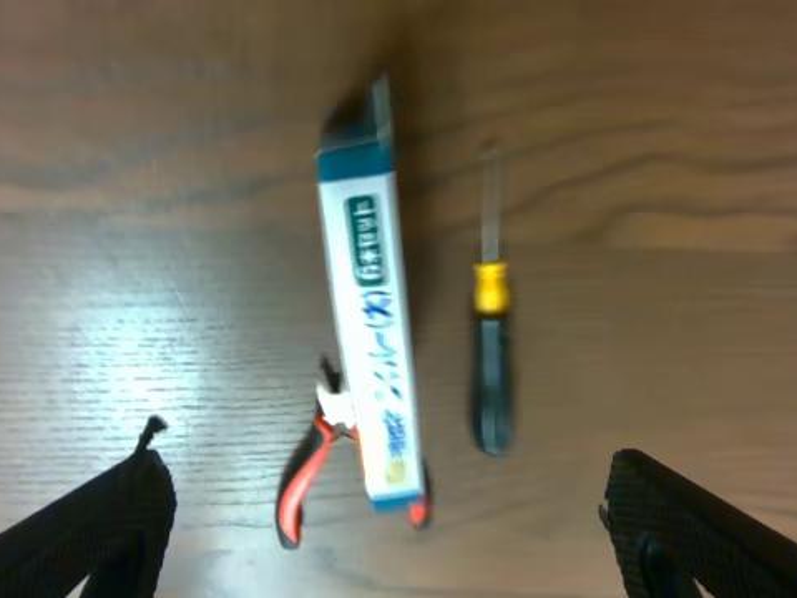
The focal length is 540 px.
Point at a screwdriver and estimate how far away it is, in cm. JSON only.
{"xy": [492, 374], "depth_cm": 25.4}
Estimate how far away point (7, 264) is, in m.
0.23
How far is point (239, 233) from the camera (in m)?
0.23
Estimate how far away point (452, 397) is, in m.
0.27
